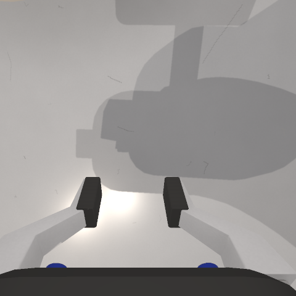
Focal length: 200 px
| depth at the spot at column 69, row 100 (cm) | 11.8 |
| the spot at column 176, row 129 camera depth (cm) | 12.1 |
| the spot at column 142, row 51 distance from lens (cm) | 11.4 |
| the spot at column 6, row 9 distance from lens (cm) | 10.9 |
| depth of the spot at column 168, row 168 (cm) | 12.5 |
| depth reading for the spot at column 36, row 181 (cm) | 12.6 |
